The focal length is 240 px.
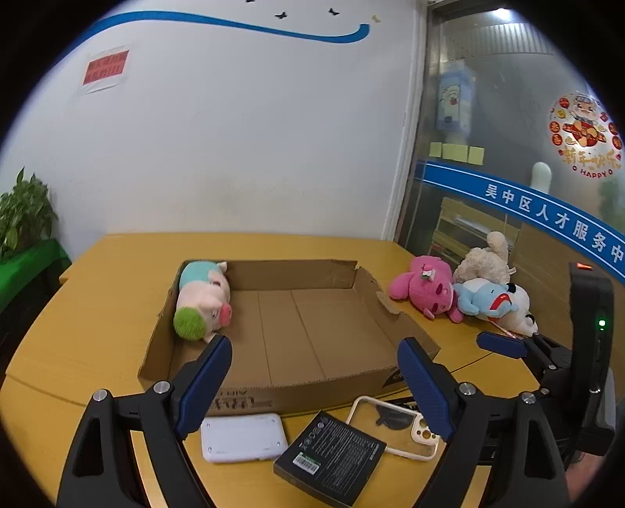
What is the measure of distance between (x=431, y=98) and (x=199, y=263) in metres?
1.197

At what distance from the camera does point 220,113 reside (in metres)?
0.697

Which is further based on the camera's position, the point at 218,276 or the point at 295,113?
the point at 295,113

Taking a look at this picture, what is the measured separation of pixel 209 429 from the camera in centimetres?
22.9

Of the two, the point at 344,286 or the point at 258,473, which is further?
the point at 344,286

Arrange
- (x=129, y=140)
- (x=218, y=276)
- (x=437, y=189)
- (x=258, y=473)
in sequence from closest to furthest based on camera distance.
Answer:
1. (x=258, y=473)
2. (x=218, y=276)
3. (x=129, y=140)
4. (x=437, y=189)

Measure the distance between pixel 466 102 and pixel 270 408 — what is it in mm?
1209

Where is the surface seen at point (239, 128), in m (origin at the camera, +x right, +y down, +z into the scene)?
(-0.273, -0.524, 0.748)

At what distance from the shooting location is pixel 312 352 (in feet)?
1.348

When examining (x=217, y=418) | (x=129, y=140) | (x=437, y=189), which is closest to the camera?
(x=217, y=418)

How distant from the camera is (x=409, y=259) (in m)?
0.956

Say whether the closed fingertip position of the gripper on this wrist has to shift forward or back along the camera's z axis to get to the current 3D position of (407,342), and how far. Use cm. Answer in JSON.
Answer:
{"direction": "back", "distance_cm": 3.1}

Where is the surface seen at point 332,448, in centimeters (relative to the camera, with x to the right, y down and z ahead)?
(2.2, 20.5, 22.0)

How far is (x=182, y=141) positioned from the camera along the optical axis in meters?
0.699

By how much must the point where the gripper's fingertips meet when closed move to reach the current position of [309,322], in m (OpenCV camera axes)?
(-0.008, 0.074, 0.356)

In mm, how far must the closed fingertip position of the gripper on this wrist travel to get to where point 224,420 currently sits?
223

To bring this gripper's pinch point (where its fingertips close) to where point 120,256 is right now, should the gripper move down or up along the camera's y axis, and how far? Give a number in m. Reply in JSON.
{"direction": "up", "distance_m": 0.079}

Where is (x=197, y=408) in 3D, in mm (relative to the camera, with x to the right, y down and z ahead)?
(-42, 50, 68)

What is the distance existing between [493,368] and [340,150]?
92.4 centimetres

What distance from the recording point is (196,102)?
0.644m

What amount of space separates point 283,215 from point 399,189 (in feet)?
1.840

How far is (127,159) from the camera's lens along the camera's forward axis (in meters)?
0.646

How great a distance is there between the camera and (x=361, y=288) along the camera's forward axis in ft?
1.979

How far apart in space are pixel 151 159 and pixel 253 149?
408 mm

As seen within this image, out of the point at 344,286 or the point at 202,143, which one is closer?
the point at 344,286

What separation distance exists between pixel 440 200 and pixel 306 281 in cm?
75.7

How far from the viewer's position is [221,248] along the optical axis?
770 millimetres
